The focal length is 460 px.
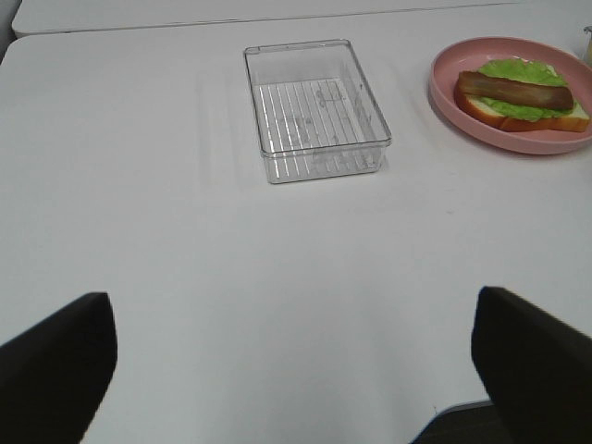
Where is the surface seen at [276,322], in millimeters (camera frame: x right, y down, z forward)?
(-15, 100, 378)

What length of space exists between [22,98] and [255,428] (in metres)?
0.482

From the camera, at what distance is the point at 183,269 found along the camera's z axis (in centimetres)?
41.0

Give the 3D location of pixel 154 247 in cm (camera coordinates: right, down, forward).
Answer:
(-12.9, 4.2, 42.5)

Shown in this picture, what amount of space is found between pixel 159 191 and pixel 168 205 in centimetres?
2.2

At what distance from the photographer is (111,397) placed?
0.338m

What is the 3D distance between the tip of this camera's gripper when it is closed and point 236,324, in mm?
269

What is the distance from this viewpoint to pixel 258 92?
0.581m

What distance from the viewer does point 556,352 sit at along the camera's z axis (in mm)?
88

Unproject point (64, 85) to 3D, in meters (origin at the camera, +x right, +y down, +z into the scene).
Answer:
(-0.290, -0.147, 0.582)

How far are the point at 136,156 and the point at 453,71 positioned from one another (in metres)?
0.411

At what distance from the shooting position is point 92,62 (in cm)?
61.6

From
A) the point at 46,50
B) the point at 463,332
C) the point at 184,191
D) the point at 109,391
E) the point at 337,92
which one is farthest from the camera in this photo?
the point at 46,50

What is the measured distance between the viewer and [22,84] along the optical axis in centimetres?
58.2

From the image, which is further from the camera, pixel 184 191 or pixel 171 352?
pixel 184 191

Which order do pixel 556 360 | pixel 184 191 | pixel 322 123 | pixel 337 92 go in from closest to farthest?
1. pixel 556 360
2. pixel 184 191
3. pixel 322 123
4. pixel 337 92

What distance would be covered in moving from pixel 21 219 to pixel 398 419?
0.382 metres

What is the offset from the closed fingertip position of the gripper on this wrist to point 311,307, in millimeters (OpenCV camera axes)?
(15, 58, 266)

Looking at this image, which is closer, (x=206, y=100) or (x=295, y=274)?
(x=295, y=274)

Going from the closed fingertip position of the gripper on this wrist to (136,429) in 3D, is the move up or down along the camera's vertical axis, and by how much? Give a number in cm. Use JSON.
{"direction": "down", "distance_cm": 12.9}

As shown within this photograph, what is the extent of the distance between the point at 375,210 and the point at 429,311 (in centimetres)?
11.5

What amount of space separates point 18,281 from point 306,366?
0.259 metres

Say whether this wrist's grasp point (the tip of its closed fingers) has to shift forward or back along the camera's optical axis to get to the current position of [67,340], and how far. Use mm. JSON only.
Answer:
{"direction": "back", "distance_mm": 25}

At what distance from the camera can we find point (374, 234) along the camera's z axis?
43.8cm

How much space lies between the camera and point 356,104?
0.549 metres

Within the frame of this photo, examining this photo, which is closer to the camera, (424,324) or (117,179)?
(424,324)

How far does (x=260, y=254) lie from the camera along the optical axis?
1.382 ft
